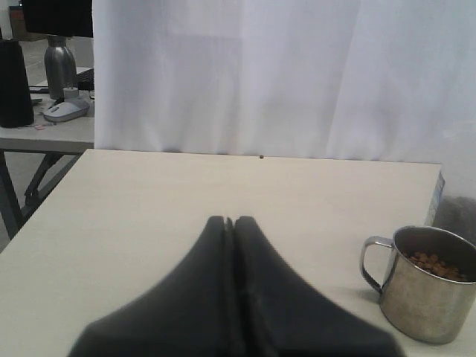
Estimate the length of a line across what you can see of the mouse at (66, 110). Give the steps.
Actual size ≈ 11.4 cm
Endpoints: (44, 118), (88, 103)
Size in pixels = √((88 − 44)² + (118 − 103)²) = 46 px
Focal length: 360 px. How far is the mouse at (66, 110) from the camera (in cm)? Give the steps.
Depth = focal length × actual size ÷ size in pixels = 360 × 11.4 ÷ 46 = 89.2 cm
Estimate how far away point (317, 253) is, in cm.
44.7
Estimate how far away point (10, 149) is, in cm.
74.0
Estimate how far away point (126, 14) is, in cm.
57.9
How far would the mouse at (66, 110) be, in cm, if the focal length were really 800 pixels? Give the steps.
Depth = focal length × actual size ÷ size in pixels = 800 × 11.4 ÷ 46 = 198.3 cm
